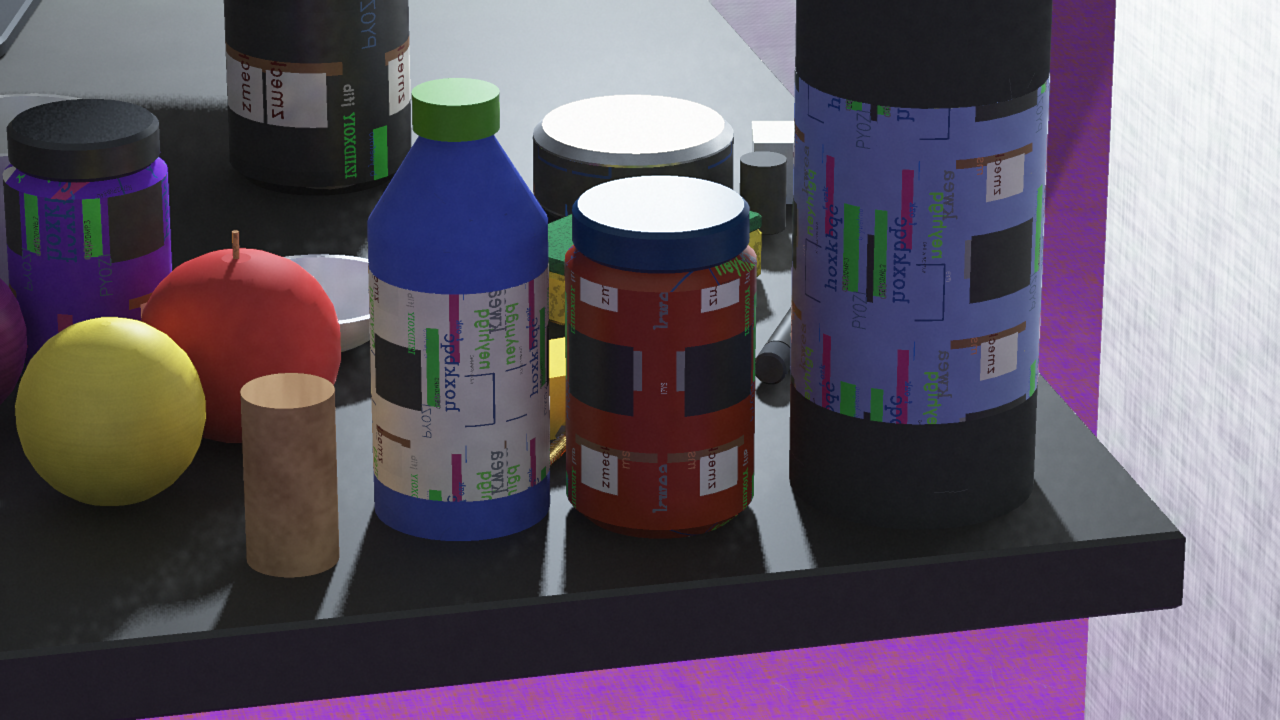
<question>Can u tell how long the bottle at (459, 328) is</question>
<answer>0.16 m</answer>
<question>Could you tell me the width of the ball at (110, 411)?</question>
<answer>0.07 m</answer>
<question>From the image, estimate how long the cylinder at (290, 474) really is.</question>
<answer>0.07 m</answer>
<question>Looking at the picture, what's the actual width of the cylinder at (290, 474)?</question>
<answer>0.03 m</answer>
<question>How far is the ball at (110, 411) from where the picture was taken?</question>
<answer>1.44 m</answer>
